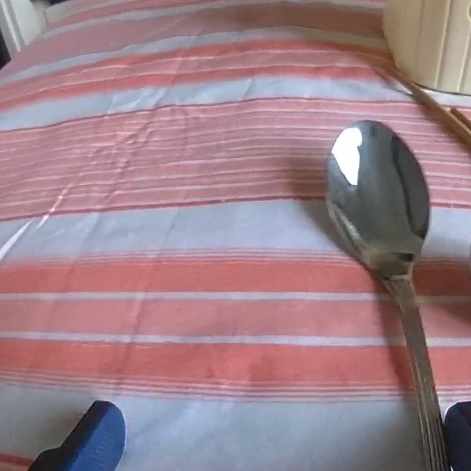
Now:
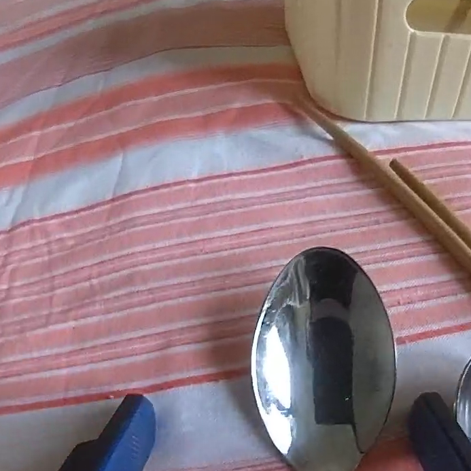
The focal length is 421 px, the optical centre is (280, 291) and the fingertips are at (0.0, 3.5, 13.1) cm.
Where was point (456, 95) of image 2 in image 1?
out of view
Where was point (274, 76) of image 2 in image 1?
[371, 53]
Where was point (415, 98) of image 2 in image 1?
out of view
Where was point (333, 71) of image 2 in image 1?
[415, 49]
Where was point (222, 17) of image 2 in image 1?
[332, 14]
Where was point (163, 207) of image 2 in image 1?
[281, 109]
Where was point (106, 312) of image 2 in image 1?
[229, 157]
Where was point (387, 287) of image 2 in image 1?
[439, 174]
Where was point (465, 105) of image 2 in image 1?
out of view
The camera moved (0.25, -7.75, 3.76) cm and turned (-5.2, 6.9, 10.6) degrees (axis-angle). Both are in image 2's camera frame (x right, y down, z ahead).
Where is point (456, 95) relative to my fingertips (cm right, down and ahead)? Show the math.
Match in image 1: out of view, so can't triangulate
Depth by eye: about 16.6 cm
Right of the camera: about 8.1 cm
Down from the camera: about -9.0 cm
Offset = (right, down, depth) - fingertips = (8.1, -9.0, 16.6) - (0.0, 3.5, 13.1) = (8.1, -12.5, 3.5) cm
Would the fingertips close on that exact spot? no
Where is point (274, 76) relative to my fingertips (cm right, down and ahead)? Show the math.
Match in image 1: (371, 53)
Lens distortion: too large to triangulate
Depth by eye: about 19.8 cm
Right of the camera: about -0.3 cm
Down from the camera: about -11.2 cm
Offset = (right, down, depth) - fingertips = (-0.3, -11.2, 19.8) - (0.0, 3.5, 13.1) = (-0.3, -14.7, 6.7) cm
Would the fingertips close on that exact spot? no
